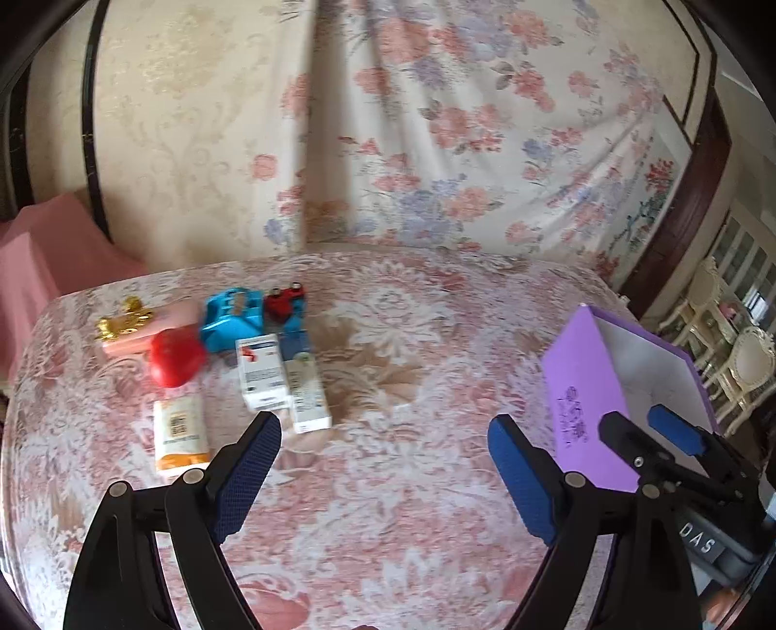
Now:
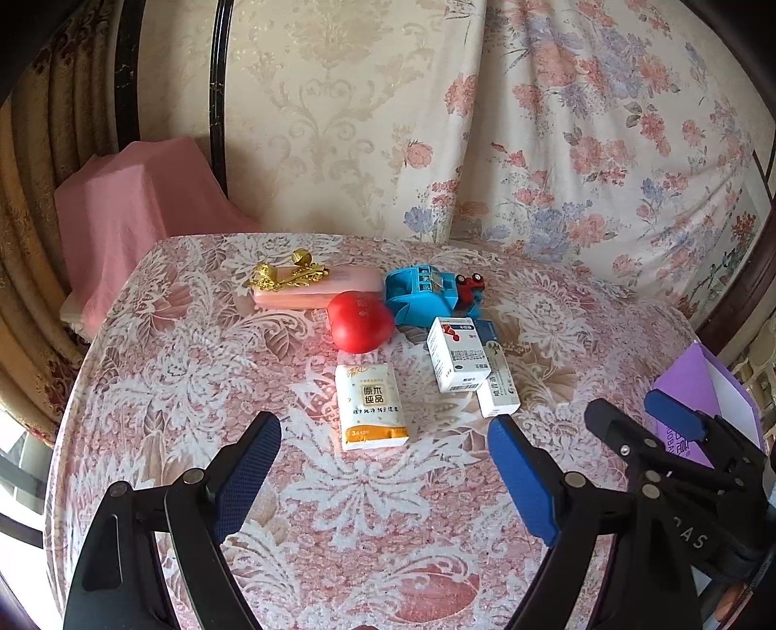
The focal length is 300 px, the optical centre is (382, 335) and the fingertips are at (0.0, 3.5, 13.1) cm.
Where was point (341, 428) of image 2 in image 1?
[156, 458]
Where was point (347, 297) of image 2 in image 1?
[160, 336]
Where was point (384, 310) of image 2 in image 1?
[195, 341]
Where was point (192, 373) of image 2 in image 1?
[69, 424]
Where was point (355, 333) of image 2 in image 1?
[163, 370]
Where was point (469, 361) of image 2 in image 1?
[263, 381]
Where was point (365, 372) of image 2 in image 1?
[174, 405]
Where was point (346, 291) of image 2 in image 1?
[162, 330]
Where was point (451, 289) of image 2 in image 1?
[256, 307]
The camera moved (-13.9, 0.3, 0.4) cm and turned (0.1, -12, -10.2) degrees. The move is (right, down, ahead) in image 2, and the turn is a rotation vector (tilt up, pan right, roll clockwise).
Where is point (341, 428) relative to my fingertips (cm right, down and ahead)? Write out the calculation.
Match in image 1: (156, 458)
Lens distortion: too large to triangulate
Estimated depth ≈ 25.0 cm
Right of the camera ≈ -3.6 cm
Down from the camera ≈ 8.1 cm
From the fingertips = (right, down, depth) - fingertips = (-3.6, 8.1, 25.0) - (0.0, 3.5, 13.1) = (-3.6, 4.6, 11.9) cm
Between the fingers? no
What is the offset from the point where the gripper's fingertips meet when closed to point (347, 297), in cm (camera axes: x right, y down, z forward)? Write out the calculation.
Match in image 1: (160, 336)
Lens distortion: too large to triangulate
Estimated depth ≈ 28.5 cm
Right of the camera = (x - centre x) · depth / focal length = (347 - 382) · 28.5 / 300 = -3.3 cm
Down from the camera = (y - centre y) · depth / focal length = (297 - 335) · 28.5 / 300 = -3.6 cm
From the fingertips = (right, down, depth) - fingertips = (-3.3, -3.6, 28.5) - (0.0, 3.5, 13.1) = (-3.3, -7.1, 15.4) cm
Between the fingers? no
